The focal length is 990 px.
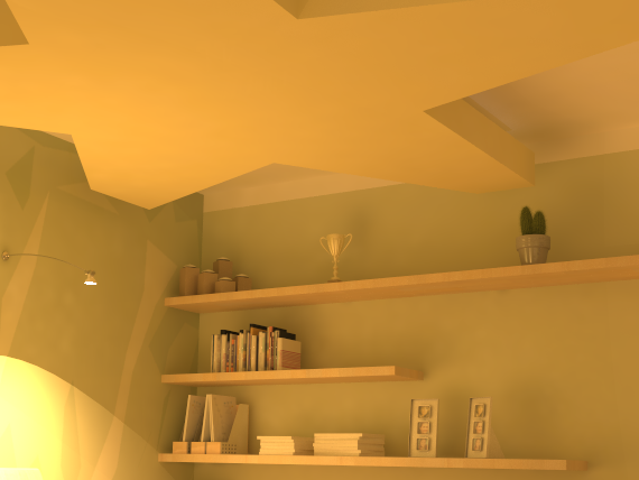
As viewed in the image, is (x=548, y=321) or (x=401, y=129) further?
(x=548, y=321)

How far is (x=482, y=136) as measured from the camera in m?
3.94

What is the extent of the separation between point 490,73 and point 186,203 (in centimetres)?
256

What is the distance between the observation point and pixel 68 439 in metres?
4.44

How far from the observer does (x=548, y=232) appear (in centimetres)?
447

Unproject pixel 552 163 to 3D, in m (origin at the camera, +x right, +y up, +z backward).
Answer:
(1.04, 0.34, -4.53)

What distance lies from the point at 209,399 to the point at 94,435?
2.01 ft

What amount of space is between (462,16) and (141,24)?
0.89 m

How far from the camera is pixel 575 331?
431 centimetres

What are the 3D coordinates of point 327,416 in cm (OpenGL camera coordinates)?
(4, -87, -484)

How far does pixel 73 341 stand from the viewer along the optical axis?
4.53 metres

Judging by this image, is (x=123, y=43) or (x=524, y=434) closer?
(x=123, y=43)

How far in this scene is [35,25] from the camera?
2863 mm

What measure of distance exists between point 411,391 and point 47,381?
5.48 ft

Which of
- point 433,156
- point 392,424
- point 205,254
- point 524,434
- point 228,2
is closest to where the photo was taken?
point 228,2

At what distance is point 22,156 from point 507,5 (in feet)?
8.14

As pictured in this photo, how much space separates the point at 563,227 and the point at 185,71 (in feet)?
6.61

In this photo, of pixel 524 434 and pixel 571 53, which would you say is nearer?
pixel 571 53

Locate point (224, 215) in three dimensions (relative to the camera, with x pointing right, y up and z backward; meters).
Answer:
(-0.52, 0.13, -5.42)

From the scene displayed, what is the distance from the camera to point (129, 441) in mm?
4781

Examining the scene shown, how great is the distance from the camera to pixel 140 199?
4683mm

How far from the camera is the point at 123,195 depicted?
4630 mm

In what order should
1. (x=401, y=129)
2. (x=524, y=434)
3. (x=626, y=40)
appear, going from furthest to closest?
(x=524, y=434) > (x=401, y=129) > (x=626, y=40)
